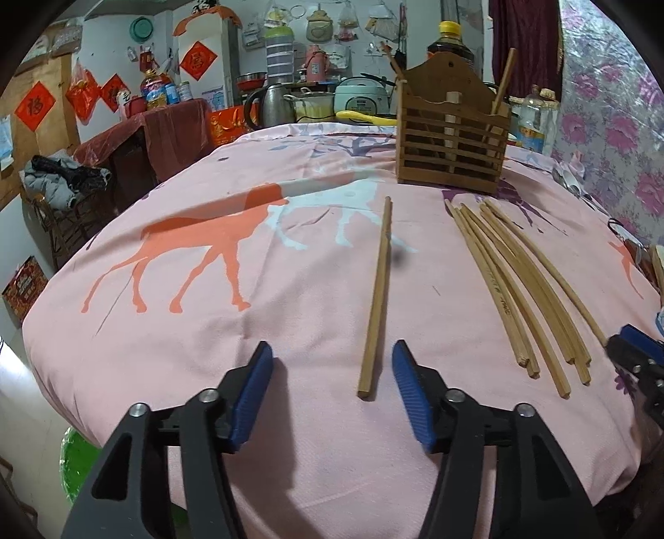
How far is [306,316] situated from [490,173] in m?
0.300

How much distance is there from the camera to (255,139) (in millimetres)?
560

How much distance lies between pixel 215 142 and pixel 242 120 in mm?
295

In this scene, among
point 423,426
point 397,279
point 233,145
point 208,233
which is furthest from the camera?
point 233,145

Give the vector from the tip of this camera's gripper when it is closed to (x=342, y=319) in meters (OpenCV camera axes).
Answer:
(0.005, -0.014, 0.011)

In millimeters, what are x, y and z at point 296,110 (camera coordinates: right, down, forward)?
(-148, -687, 845)

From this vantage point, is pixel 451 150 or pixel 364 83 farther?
pixel 364 83

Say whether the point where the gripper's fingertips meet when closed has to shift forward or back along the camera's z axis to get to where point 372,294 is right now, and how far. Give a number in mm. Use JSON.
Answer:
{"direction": "forward", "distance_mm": 25}

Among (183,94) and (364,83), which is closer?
(364,83)

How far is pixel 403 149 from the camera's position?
0.893ft

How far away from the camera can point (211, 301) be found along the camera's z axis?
0.151 meters

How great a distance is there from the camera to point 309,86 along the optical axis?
162.8 cm

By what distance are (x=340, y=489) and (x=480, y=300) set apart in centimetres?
13.8

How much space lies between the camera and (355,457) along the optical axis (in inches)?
3.35

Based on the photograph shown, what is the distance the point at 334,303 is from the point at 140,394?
0.126m

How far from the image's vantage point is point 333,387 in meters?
0.110

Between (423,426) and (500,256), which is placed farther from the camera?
(500,256)

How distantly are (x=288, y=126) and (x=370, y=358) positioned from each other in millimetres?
649

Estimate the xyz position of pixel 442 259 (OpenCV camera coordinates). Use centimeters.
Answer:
(8.3, -1.7, 18.2)

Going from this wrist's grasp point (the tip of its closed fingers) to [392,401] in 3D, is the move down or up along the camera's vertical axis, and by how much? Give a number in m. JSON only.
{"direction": "down", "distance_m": 0.019}

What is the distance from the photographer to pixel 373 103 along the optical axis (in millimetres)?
757

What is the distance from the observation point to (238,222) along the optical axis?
9.02 inches

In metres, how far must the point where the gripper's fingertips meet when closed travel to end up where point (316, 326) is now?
0.015

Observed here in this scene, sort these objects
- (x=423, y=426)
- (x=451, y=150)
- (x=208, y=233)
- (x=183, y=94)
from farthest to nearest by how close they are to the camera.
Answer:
(x=183, y=94)
(x=451, y=150)
(x=208, y=233)
(x=423, y=426)

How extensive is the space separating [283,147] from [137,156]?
4.956ft

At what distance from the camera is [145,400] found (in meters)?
0.095

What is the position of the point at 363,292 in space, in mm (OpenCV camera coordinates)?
(18, 6, 157)
